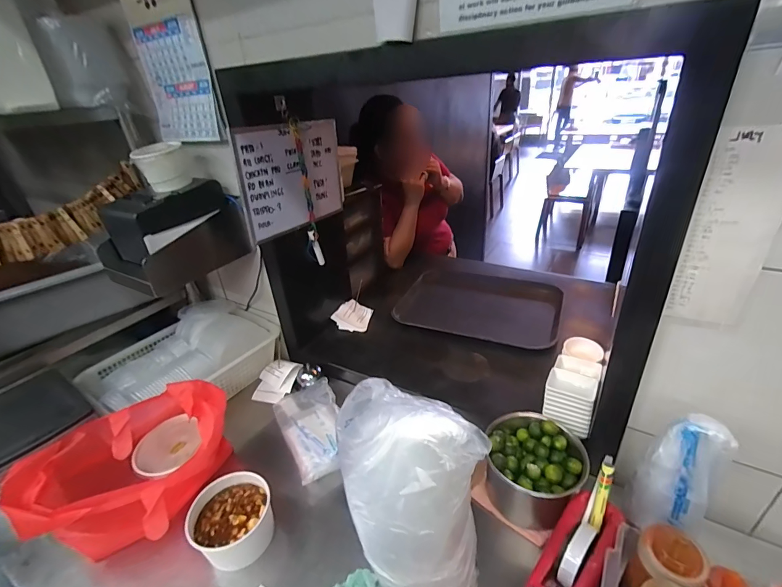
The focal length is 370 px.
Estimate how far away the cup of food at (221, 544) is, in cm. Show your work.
Opposite edges: (233, 472), (232, 571)
True size ≈ 16.0 cm
Size in the image = sqrt((233 - 232)^2 + (571 - 472)^2) = 99 px
Depth = focal length * true size / size in the image = 370 * 16.0 / 99 = 59.8 cm
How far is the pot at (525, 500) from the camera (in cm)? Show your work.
Opposite edges: (538, 413), (538, 532)
True size ≈ 19.8 cm
Size in the image = 532 - 413 = 119 px
Depth = focal length * true size / size in the image = 370 * 19.8 / 119 = 61.6 cm
